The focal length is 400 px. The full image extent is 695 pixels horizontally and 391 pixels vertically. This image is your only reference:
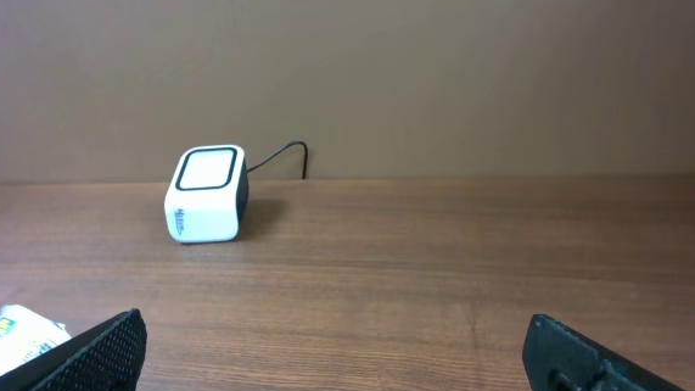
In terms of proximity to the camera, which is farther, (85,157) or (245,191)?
(85,157)

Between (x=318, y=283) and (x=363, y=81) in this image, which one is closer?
(x=318, y=283)

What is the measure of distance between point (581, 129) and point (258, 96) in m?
0.475

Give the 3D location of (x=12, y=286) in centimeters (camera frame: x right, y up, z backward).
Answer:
(-37.5, -10.2, -42.7)

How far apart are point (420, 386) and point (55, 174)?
2.394 feet

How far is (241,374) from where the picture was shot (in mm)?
311

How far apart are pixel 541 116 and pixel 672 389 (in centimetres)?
57.4

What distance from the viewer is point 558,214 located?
0.500m

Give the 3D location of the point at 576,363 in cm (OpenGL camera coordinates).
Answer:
(4.4, -3.2, -7.7)

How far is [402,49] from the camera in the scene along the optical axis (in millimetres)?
542

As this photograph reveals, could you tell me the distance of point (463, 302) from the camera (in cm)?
37.0

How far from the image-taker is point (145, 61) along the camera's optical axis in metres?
0.581

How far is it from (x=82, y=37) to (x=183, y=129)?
0.641 ft

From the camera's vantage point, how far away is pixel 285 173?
2.128 feet

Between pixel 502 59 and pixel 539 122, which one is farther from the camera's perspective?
pixel 539 122

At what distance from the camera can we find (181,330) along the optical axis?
1.167ft

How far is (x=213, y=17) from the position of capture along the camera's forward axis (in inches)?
21.32

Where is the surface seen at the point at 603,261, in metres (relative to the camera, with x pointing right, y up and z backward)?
(0.263, -0.068, -0.413)

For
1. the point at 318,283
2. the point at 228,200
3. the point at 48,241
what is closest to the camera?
the point at 318,283

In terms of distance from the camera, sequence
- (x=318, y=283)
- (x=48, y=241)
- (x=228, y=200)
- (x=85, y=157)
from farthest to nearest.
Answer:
(x=85, y=157)
(x=48, y=241)
(x=228, y=200)
(x=318, y=283)

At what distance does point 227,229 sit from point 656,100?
59.9 cm

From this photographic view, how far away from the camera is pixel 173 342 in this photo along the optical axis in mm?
343

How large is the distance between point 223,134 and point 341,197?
222 millimetres
